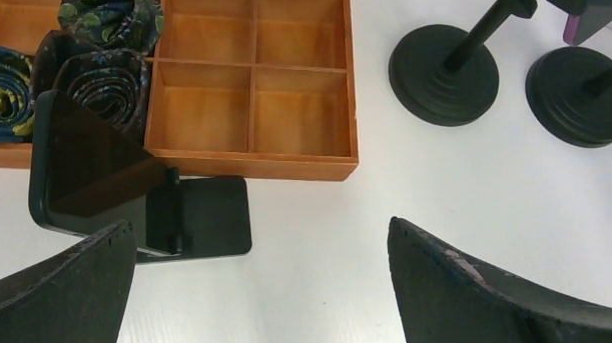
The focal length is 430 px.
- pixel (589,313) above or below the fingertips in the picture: below
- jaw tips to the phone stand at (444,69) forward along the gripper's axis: 0.270 m
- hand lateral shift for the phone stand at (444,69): right 0.180 m
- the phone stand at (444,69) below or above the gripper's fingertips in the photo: above
